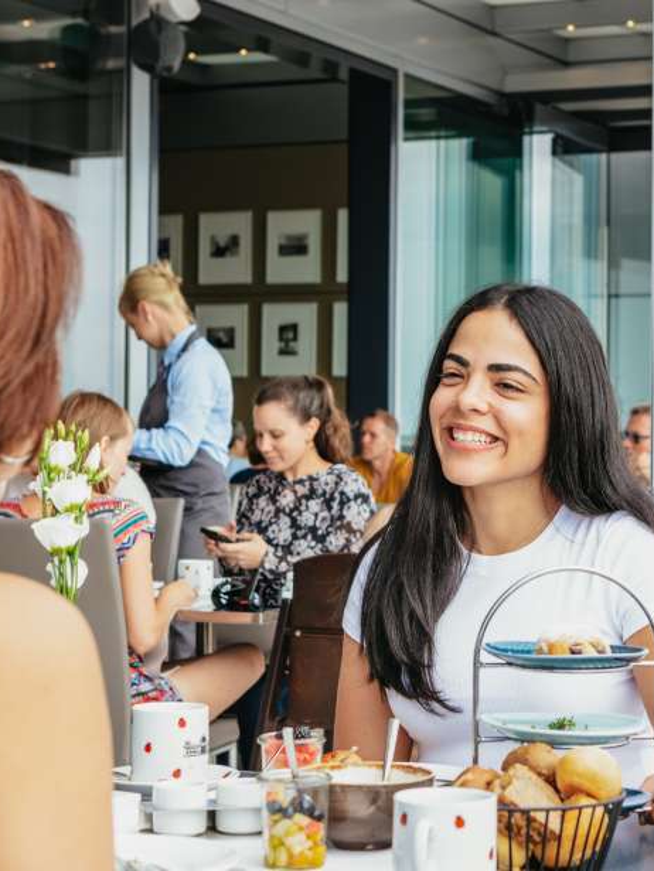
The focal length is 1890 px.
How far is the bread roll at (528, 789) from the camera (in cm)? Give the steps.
Opposite edges: (501, 774), (560, 804)
Real size: about 5.7 cm
Size in pixels = sqrt((560 - 501)^2 + (804 - 774)^2) = 66 px
Depth = focal length * real size / size in pixels = 1890 * 5.7 / 66 = 163.2 cm
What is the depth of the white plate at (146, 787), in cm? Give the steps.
Opposite edges: (114, 777), (238, 773)
Real size: about 13.4 cm
Size in pixels = sqrt((238 - 114)^2 + (777 - 773)^2) = 124 px
Depth = focal length * real size / size in pixels = 1890 * 13.4 / 124 = 204.2 cm
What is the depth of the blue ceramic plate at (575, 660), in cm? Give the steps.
Opposite edges: (481, 653), (644, 658)
Real size: about 16.4 cm
Size in pixels = sqrt((644 - 481)^2 + (658 - 653)^2) = 163 px
Depth = focal length * real size / size in pixels = 1890 * 16.4 / 163 = 190.2 cm
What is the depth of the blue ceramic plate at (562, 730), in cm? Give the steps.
Opposite edges: (481, 730), (647, 730)
Real size: about 16.6 cm
Size in pixels = 647 - 481 = 166 px
Depth = focal length * real size / size in pixels = 1890 * 16.6 / 166 = 189.0 cm
